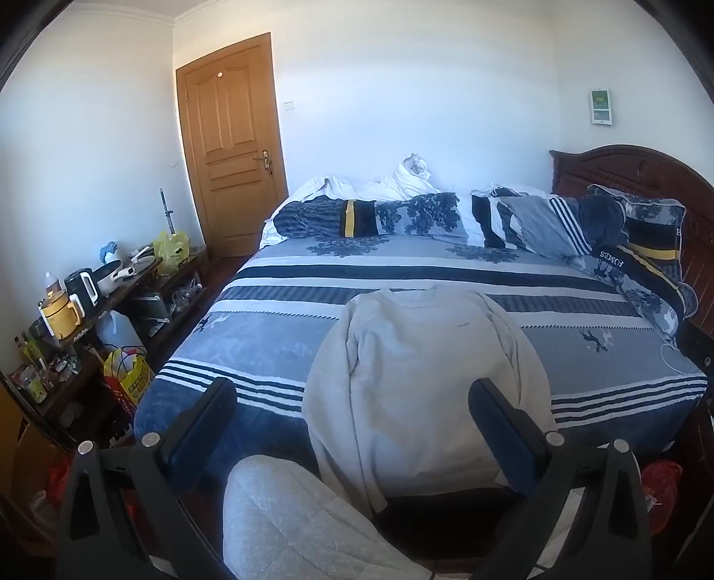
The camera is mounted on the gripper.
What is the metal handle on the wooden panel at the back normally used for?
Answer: It is used for opening and closing the door.
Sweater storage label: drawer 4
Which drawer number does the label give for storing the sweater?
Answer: The label says the sweater goes in drawer 4.
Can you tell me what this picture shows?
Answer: It shows a bedroom with a light-colored sweater laid out on a large bed, cluttered shelves on the left and a wooden door at the back, with two dark gripper arms in the foreground.
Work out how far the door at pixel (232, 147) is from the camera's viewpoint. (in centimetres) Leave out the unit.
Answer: 196.6
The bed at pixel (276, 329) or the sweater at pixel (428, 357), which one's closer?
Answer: sweater
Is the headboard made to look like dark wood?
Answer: Yes, it looks like dark wood.
